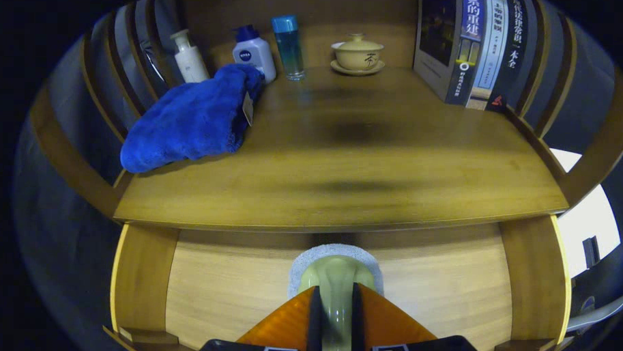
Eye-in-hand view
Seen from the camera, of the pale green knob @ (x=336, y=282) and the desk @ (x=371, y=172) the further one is the desk.
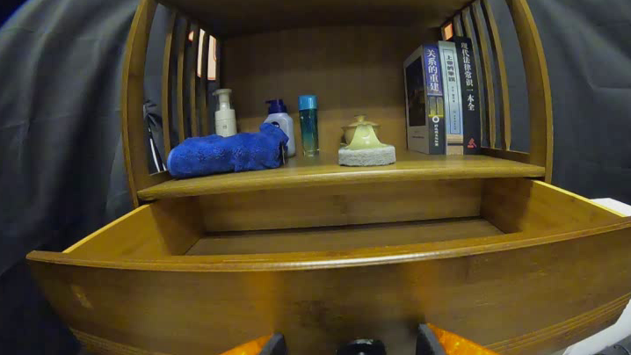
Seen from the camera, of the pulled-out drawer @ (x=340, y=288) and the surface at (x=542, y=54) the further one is the surface at (x=542, y=54).
